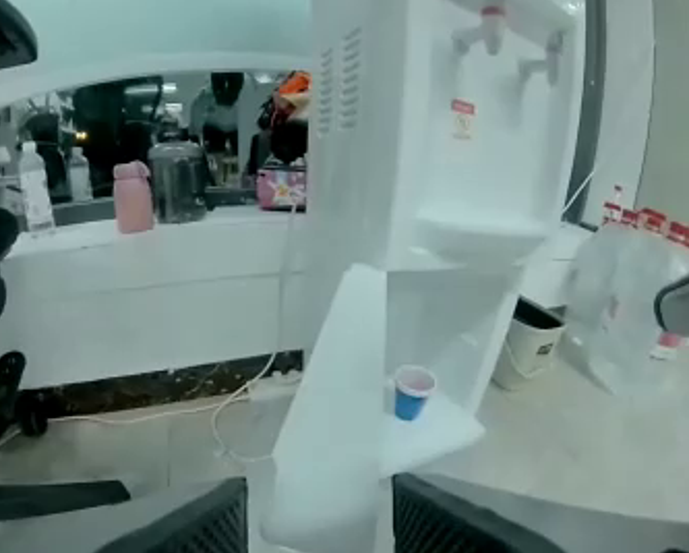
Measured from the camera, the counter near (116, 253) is 470 mm away.
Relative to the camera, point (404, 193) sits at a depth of 297 mm.
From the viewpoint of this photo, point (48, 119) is 603 mm away.
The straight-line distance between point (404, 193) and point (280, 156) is 479 mm.
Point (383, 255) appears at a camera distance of 317 mm.
